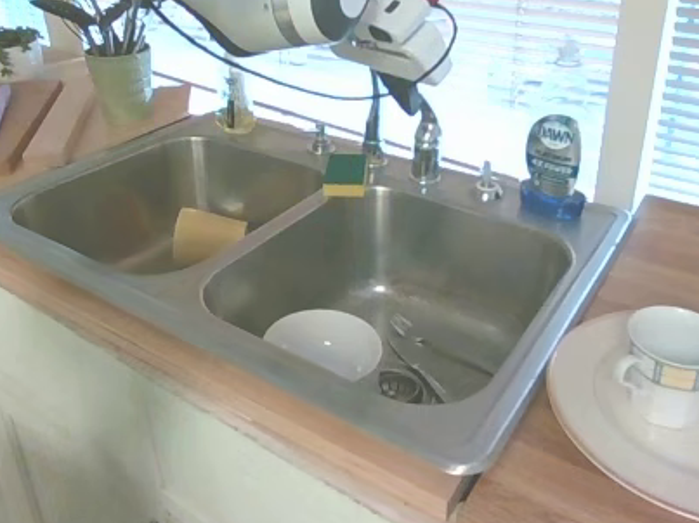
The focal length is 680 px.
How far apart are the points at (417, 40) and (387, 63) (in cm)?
8.1
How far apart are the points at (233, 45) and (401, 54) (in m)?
0.20
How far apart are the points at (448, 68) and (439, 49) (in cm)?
2.9
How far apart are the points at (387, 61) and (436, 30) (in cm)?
8.5
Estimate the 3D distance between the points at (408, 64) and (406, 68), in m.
0.01
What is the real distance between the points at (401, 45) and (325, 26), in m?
0.13
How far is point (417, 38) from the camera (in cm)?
79.0
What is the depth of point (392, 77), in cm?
90.0
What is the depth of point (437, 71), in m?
0.81
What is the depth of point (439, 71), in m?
0.81
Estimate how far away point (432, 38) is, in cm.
79.6
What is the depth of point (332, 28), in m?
0.70
